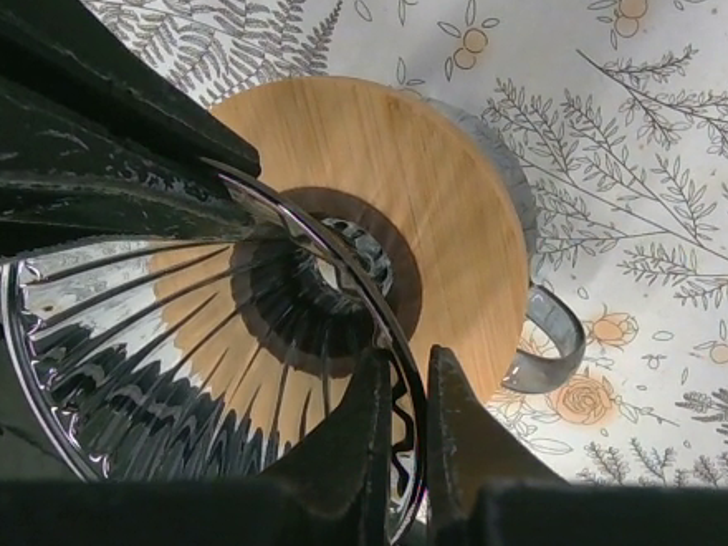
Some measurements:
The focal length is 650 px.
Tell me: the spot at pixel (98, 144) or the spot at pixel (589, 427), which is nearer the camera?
spot at pixel (98, 144)
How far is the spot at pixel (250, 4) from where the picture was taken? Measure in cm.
28.3
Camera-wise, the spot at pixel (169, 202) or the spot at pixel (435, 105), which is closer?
spot at pixel (169, 202)
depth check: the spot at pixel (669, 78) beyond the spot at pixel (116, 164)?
Yes.
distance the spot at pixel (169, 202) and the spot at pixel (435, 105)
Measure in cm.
17.6
